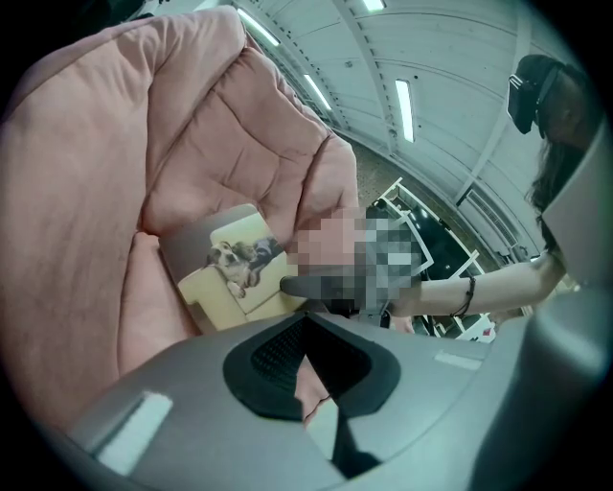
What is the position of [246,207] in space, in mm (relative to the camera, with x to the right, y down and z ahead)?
(-101, -61, 236)

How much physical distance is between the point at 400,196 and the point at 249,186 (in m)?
3.471

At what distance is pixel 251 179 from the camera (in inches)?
12.67

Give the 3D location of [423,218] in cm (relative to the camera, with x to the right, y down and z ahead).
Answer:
(213.9, -44.4, 216.1)

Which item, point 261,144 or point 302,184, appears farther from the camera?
point 302,184

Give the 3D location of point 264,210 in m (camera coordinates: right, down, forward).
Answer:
(-0.105, -0.085, 0.366)

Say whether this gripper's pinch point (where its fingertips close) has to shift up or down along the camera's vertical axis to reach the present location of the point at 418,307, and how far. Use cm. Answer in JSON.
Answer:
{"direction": "down", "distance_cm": 3.4}

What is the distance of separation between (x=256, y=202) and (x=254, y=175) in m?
0.067

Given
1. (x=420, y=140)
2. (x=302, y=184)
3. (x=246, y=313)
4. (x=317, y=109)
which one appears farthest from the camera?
(x=317, y=109)

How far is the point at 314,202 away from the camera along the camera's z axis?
1.415 feet

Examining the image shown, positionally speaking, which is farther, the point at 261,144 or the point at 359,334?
the point at 261,144

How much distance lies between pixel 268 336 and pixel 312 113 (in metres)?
0.540

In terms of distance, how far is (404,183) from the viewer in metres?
3.032

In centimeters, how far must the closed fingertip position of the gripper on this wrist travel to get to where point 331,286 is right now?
7.2

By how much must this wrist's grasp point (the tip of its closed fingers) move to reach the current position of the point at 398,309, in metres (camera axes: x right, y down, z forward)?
(0.120, 0.037, 0.057)

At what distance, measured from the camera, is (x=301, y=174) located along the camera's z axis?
42.3 centimetres

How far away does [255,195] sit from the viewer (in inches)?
13.52

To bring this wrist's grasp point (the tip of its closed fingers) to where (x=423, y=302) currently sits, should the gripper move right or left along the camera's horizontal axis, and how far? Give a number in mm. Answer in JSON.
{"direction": "right", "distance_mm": 151}

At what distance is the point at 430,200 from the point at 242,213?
3.979 m

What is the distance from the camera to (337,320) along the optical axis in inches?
3.57

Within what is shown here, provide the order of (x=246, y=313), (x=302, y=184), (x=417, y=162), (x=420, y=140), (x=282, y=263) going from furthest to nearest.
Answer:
1. (x=417, y=162)
2. (x=420, y=140)
3. (x=302, y=184)
4. (x=282, y=263)
5. (x=246, y=313)

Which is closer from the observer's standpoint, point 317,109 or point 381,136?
point 381,136

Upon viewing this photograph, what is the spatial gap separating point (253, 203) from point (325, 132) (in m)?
0.356

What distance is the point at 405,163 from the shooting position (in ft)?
9.889

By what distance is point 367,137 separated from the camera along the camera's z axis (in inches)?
142.22

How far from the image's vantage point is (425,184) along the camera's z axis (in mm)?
2724

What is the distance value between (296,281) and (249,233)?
0.106m
